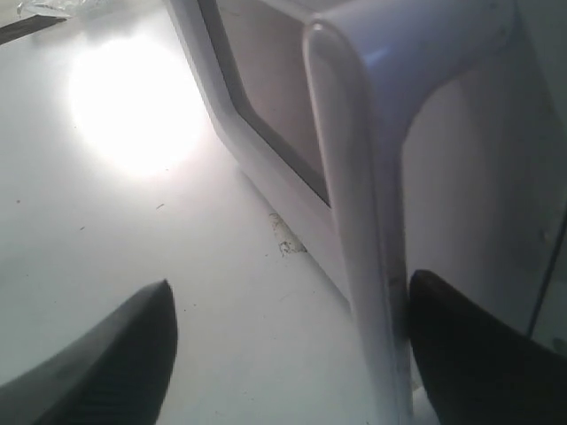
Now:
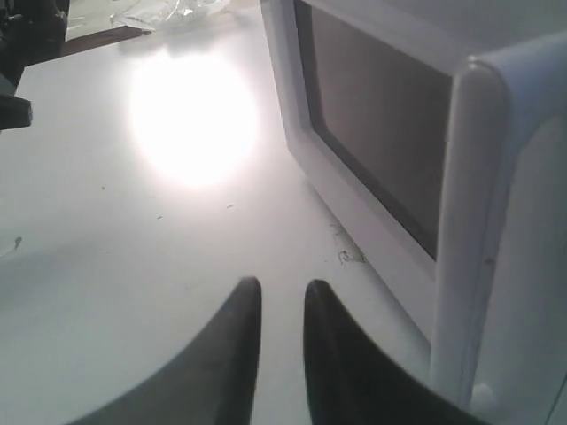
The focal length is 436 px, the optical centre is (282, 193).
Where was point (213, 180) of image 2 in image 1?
[140, 178]
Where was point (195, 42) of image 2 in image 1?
[116, 26]
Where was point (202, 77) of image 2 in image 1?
[125, 63]
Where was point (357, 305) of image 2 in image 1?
[301, 301]
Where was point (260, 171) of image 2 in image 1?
[192, 162]
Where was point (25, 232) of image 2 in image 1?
out of view
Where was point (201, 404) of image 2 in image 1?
on the gripper
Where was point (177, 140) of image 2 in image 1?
[100, 136]
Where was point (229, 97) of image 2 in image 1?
[155, 83]
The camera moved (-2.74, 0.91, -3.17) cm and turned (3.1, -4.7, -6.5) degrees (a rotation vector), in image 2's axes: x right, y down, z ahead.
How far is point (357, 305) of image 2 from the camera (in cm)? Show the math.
In image 1: (301, 301)
Lens distortion: small
With the camera's turn undone = (301, 301) rotated by (-3.1, 4.7, 6.5) degrees = (324, 331)
Shift in x = 324 − 357 = -33 px
Pixels from centre = 324 − 282 = 42 px
Depth = (focal length × move right − pixels from centre × move ahead) / shift = (436 × (-2.74) − 42 × (-3.17)) / (-33) = (-1194.64 − (-133.14)) / (-33) = -1061.5 / (-33) = 32.2 cm
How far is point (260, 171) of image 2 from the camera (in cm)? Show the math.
In image 1: (192, 162)
Lens distortion: small
With the camera's turn undone = (192, 162) rotated by (-3.1, 4.7, 6.5) degrees = (232, 178)
Shift in x = 232 − 260 = -28 px
Pixels from centre = 232 − 282 = -50 px
Depth = (focal length × move right − pixels from centre × move ahead) / shift = (436 × (-2.74) − (-50) × (-3.17)) / (-28) = (-1194.64 − 158.5) / (-28) = -1353.14 / (-28) = 48.3 cm
